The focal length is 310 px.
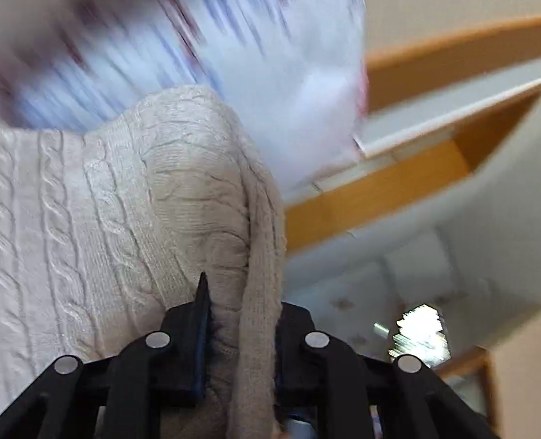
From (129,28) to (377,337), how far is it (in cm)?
438.5

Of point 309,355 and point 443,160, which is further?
point 443,160

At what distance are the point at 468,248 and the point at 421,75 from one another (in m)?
3.318

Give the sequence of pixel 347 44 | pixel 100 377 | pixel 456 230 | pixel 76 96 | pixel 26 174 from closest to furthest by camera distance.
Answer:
pixel 100 377
pixel 26 174
pixel 76 96
pixel 347 44
pixel 456 230

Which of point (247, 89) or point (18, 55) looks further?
point (247, 89)

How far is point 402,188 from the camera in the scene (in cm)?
223.2

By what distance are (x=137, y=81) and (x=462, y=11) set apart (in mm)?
543

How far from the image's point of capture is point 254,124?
303mm

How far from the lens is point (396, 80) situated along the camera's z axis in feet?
1.789

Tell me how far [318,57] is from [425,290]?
4.166 m

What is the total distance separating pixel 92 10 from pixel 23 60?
0.067 metres

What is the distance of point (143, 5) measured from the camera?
17.8cm

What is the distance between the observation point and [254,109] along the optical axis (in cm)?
28.6

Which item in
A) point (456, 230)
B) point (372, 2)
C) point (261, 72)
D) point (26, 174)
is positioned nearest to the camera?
point (26, 174)

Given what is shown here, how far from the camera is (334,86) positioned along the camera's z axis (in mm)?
331

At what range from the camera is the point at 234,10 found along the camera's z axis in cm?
20.4

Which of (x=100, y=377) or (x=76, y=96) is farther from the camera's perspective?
(x=76, y=96)

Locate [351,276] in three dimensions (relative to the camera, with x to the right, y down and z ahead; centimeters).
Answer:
(107.7, 75.3, 387.3)

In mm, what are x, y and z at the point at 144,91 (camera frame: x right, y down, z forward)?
(-103, -107, 221)

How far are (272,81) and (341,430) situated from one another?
0.928 feet

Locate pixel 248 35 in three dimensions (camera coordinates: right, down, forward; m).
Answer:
(-0.015, -0.155, 0.224)

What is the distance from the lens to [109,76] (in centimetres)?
20.0

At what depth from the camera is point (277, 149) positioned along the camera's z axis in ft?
1.171
